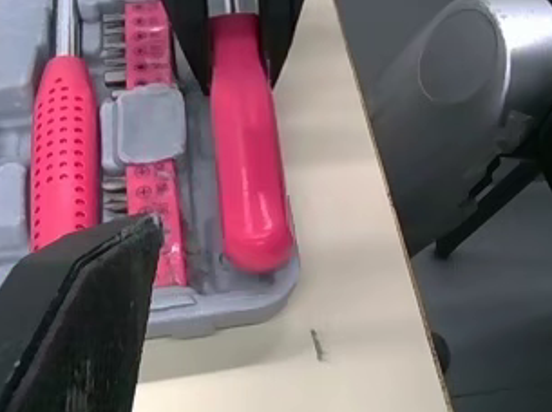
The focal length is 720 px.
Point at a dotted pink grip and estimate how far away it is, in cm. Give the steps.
Position in the image: (66, 125)
Edge pixels: (33, 152), (98, 152)
Span in the image = 98 − 33 = 65 px
Real span ≈ 2.0 cm
Depth = focal length × real span / span in the image = 720 × 2.0 / 65 = 22.2 cm
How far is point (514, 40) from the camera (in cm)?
36.9
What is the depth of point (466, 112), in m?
0.38
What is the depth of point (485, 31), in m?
0.38
